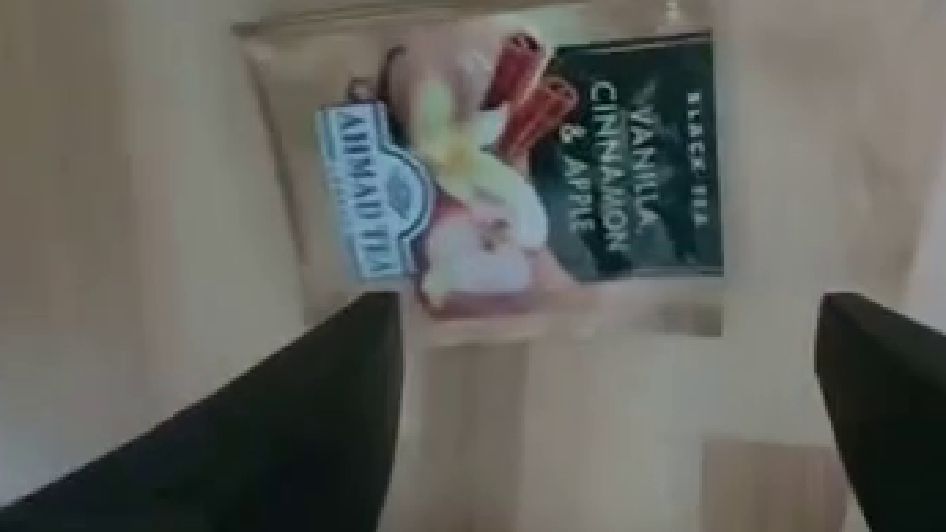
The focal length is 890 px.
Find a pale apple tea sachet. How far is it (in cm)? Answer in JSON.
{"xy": [497, 133], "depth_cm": 14.7}
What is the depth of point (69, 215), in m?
0.164
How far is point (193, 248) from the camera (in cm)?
16.5
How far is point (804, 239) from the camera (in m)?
0.156
